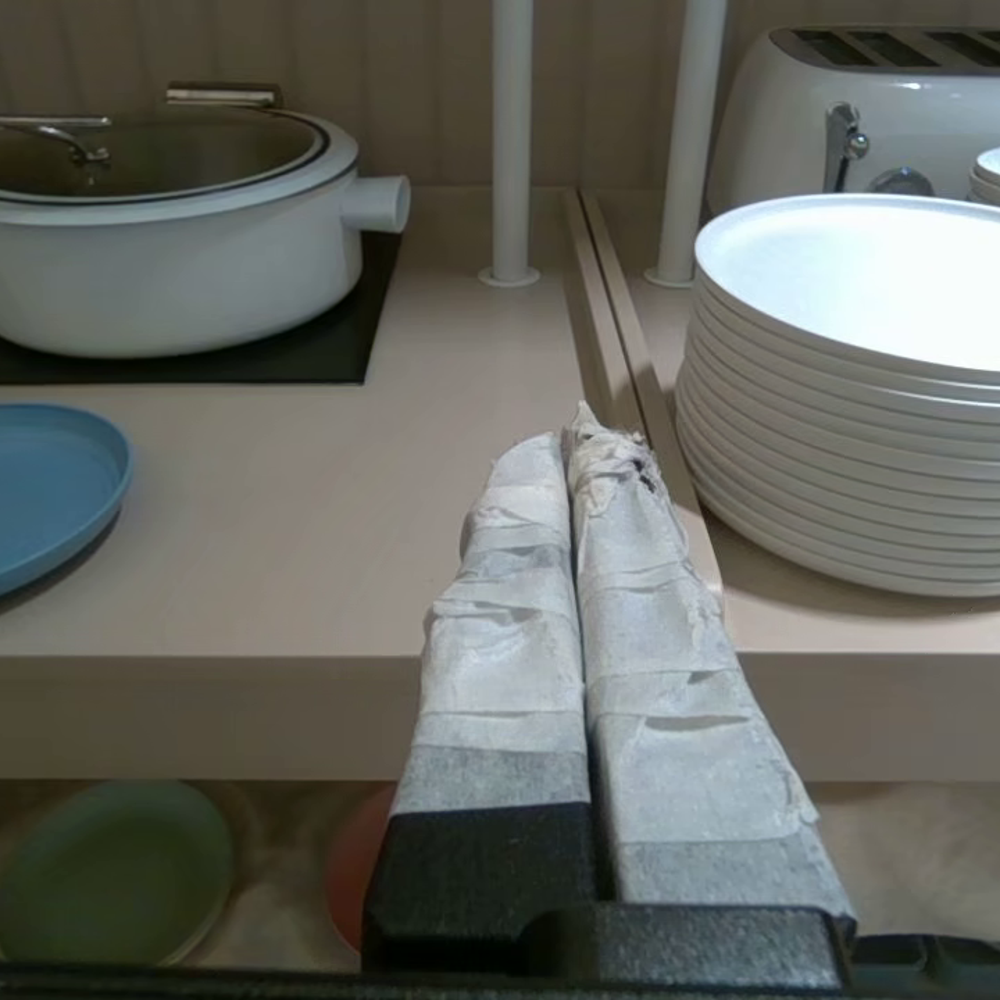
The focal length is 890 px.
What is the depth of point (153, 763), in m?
0.432
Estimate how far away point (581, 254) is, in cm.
73.7
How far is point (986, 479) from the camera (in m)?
0.375
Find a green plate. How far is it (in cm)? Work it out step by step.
Pixel: (115, 877)
Edge pixels: (0, 872), (232, 872)
Size in the image = 232 - 0 = 232 px
Physical size ≈ 19.4 cm
Distance from the camera = focal length × physical size / size in the image = 890 × 19.4 / 232 = 74.4 cm
